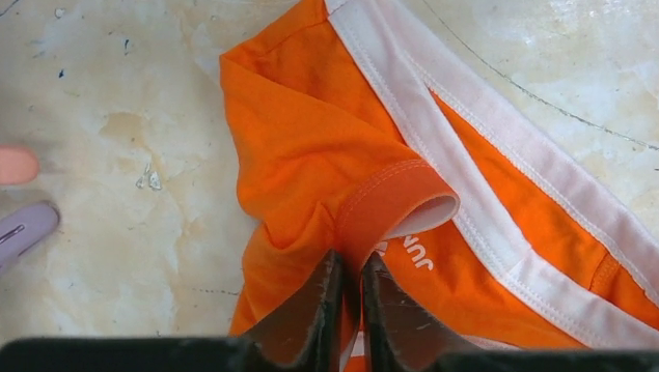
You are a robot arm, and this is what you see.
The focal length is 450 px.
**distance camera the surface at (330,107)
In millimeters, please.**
Around 166 millimetres

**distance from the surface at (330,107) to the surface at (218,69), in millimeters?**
Around 53 millimetres

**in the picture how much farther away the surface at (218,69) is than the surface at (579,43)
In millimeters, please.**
Around 31 millimetres

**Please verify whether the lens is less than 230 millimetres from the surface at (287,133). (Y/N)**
Y

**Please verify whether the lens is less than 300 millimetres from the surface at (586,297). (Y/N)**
Y

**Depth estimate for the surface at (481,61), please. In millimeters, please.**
Around 164 millimetres

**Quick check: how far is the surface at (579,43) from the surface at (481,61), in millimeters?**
Around 34 millimetres

